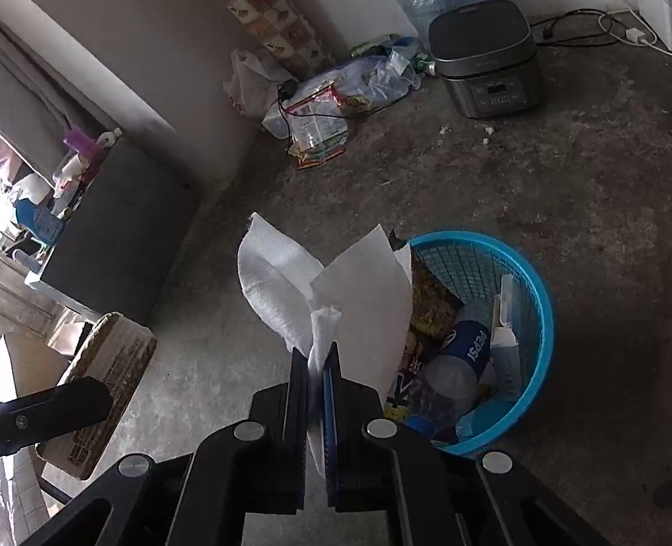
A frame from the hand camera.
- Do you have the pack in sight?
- Yes
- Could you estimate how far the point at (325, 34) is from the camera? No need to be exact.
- 1243 millimetres
